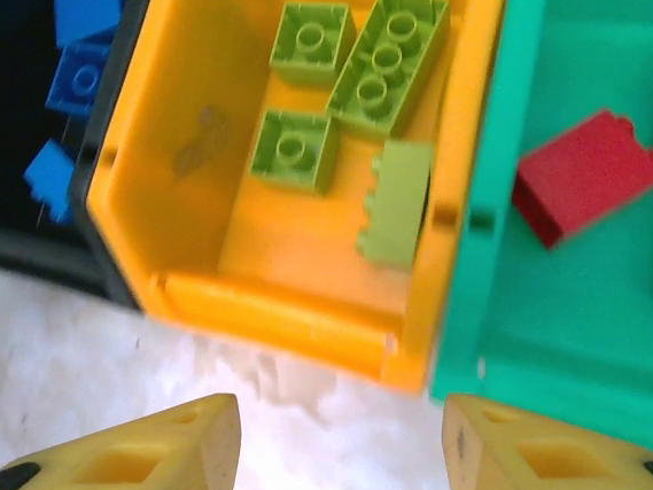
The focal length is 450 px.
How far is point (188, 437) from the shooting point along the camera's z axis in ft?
0.23

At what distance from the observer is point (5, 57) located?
8.95 inches

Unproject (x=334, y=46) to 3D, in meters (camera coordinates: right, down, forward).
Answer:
(0.004, -0.090, 0.204)

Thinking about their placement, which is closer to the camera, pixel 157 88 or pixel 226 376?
pixel 157 88

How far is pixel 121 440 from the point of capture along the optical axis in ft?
0.23

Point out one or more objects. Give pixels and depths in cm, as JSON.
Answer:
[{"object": "orange-yellow bin", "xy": [191, 116], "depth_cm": 18.0}, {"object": "green bin", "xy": [569, 298], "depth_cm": 17.7}]

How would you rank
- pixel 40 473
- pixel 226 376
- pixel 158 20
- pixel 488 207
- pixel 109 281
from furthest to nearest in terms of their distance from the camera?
pixel 226 376 > pixel 109 281 > pixel 158 20 > pixel 488 207 > pixel 40 473

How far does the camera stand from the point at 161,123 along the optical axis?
0.547ft

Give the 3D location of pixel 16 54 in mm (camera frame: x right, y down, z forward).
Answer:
(-158, -97, 232)

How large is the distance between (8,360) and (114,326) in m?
0.07

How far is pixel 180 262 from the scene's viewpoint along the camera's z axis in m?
0.19

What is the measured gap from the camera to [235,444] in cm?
9.1

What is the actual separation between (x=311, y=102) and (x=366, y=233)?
0.272 ft

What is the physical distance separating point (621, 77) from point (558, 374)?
0.13m

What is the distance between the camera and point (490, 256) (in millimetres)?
115

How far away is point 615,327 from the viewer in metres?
0.17

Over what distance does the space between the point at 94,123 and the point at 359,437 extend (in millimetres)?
163

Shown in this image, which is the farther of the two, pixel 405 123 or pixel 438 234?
pixel 405 123
